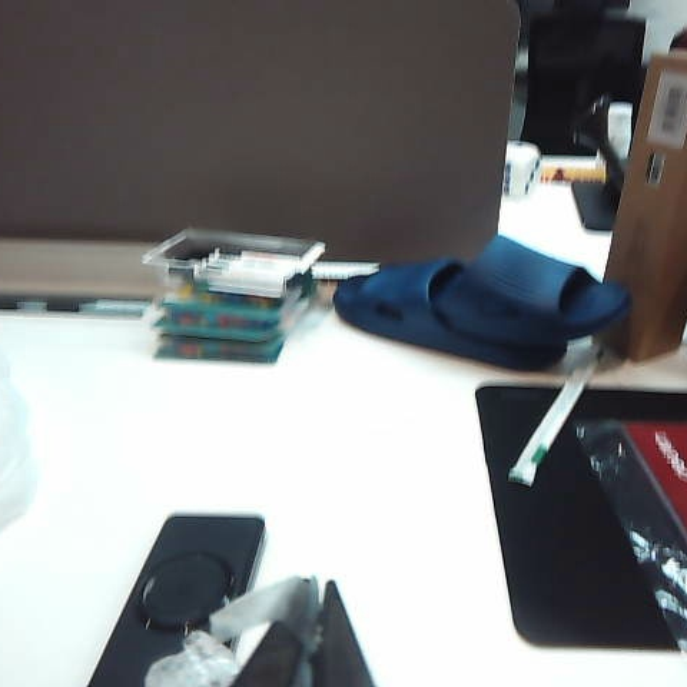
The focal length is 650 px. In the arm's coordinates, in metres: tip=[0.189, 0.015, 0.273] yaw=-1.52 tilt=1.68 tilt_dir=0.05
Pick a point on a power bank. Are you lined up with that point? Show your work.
Power bank: at (185, 596)
Going straight down, the gripper lands: below the picture
Gap right in the picture ≈ -0.109 m
Gap up in the picture ≈ 0.214 m
Picture right, in the arm's axes = (cos(yaw), sin(yaw)) = (cos(-1.52), sin(-1.52)) = (0.051, -0.999)
Picture up, in the arm's axes = (-sin(yaw), cos(yaw)) = (0.999, 0.051)
Move = gap right × picture right + gap up × picture up = -0.109 × (0.051, -0.999) + 0.214 × (0.999, 0.051) = (0.208, 0.120) m
Goal = tip + move = (0.189, 0.015) + (0.208, 0.120) = (0.397, 0.135) m
Distance to move = √(0.208² + 0.120²) = 0.240 m
Lined up (within 0.02 m)? 0.240 ≥ 0.02, so no
